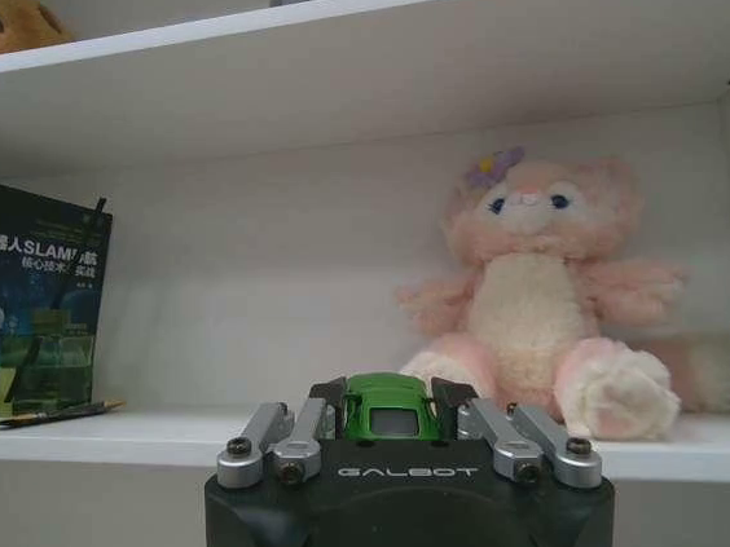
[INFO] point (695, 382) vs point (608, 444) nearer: Point (608, 444).
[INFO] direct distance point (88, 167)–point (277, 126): 30.7 centimeters.
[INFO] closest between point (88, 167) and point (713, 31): Point (713, 31).
